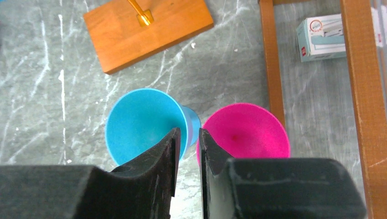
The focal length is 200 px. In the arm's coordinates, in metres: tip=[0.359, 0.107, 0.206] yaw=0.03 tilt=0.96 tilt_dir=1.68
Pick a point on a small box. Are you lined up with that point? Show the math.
Small box: pixel (319, 36)
Going straight down, the gripper lands at: (207, 128)
Gap right in the image ≈ 0.166 m
Gap up in the image ≈ 0.133 m
Image right, in the arm's axes = (cos(yaw), sin(yaw)) = (cos(0.03), sin(0.03)) = (1.000, 0.030)
Image up, in the arm's axes = (-sin(yaw), cos(yaw)) = (-0.030, 1.000)
Move = gap right × image right + gap up × image up = 0.166 × (1.000, 0.030) + 0.133 × (-0.030, 1.000) = (0.162, 0.138) m
Target = tip + move = (0.359, 0.107) + (0.162, 0.138) = (0.521, 0.245) m
Length of the move = √(0.162² + 0.138²) = 0.213 m
Lined up (within 0.02 m)? 0.213 ≥ 0.02, so no
